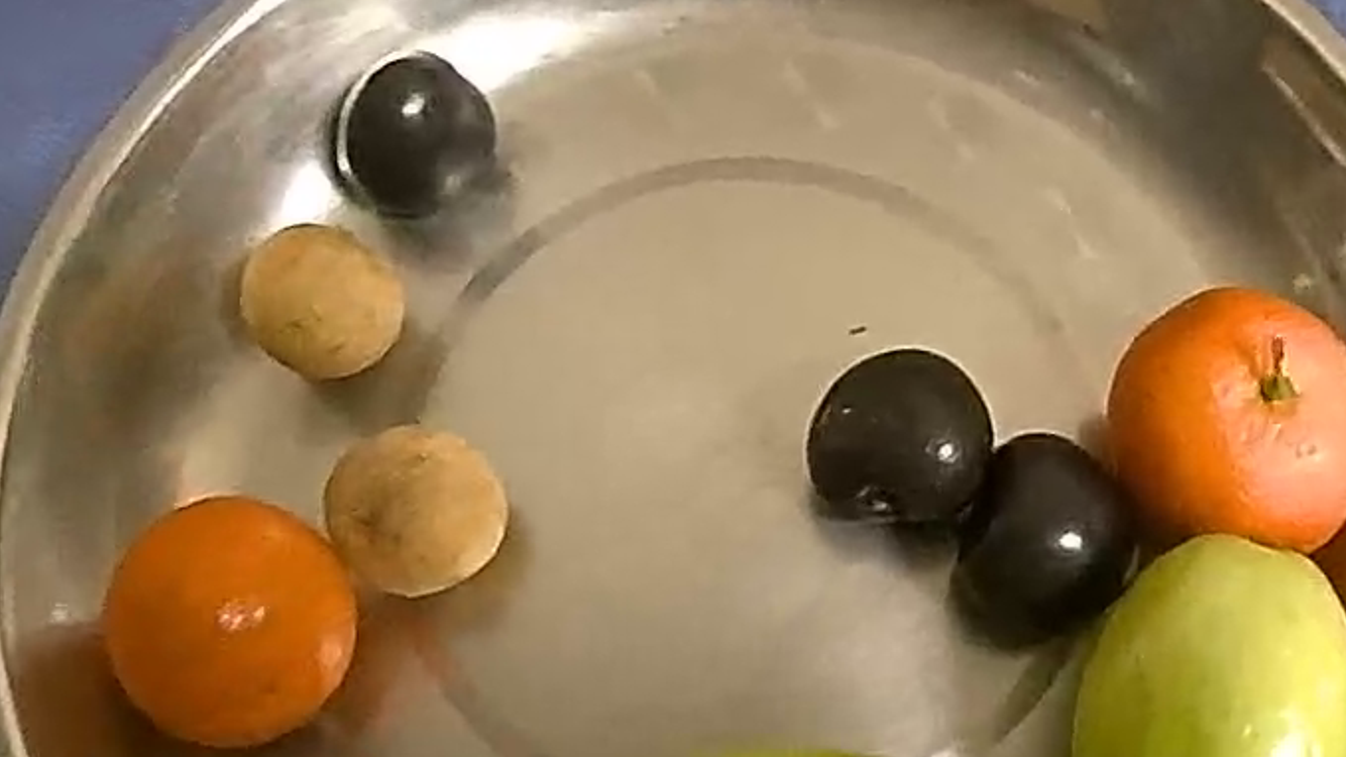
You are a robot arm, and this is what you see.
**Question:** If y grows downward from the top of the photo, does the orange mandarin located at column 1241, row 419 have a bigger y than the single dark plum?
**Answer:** yes

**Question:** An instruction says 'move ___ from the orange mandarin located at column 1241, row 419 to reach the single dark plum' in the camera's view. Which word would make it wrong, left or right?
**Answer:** right

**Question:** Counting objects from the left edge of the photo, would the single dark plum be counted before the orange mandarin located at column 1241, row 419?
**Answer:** yes

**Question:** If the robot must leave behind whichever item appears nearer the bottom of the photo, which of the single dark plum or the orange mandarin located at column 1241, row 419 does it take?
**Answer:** the single dark plum

